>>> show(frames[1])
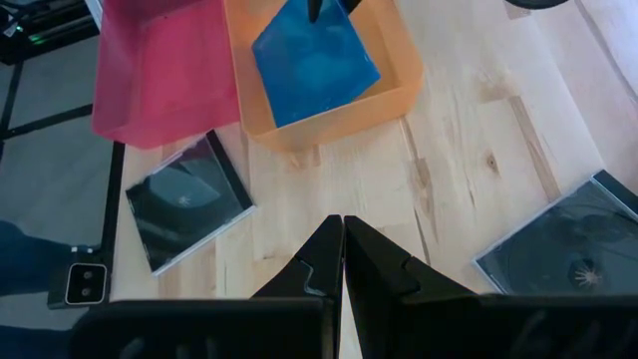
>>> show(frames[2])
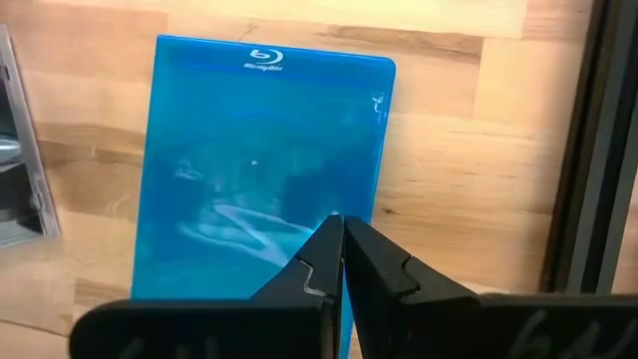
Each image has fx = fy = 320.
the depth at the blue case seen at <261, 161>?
18.0 centimeters
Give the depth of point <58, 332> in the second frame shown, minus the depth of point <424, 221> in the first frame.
-9.8 centimeters
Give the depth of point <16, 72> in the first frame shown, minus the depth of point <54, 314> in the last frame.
173.6 centimeters
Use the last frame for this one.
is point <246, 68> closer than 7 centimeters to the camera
Nope
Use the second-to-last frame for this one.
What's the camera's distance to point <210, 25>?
49.1 centimeters
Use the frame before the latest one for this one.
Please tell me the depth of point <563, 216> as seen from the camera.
28.7 centimeters
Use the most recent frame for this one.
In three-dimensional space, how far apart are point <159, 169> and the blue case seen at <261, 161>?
6.4 centimeters
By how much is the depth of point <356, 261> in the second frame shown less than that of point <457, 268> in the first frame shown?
21.4 centimeters
